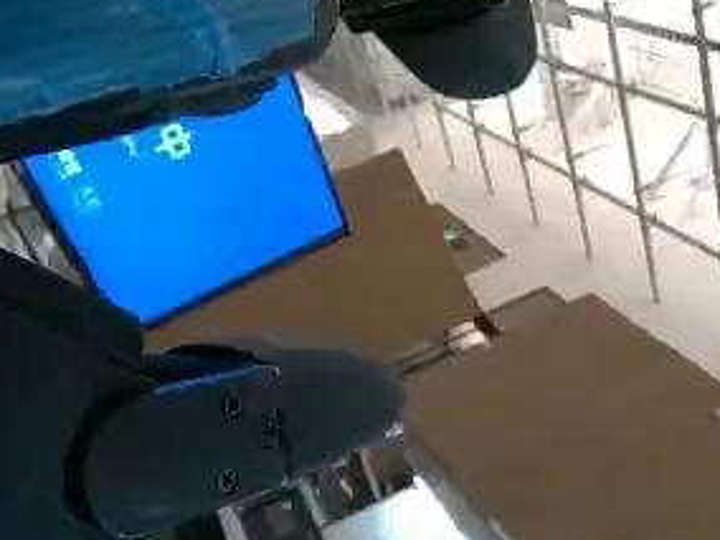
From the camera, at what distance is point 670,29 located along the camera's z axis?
3906mm

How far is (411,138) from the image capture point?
5565mm

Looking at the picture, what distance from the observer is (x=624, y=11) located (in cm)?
414.3

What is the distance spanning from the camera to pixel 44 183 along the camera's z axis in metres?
1.218

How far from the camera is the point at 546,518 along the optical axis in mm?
3008

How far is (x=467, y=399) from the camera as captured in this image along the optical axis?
357.4cm

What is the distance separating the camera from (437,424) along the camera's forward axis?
3506 mm

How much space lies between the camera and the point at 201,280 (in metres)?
1.392
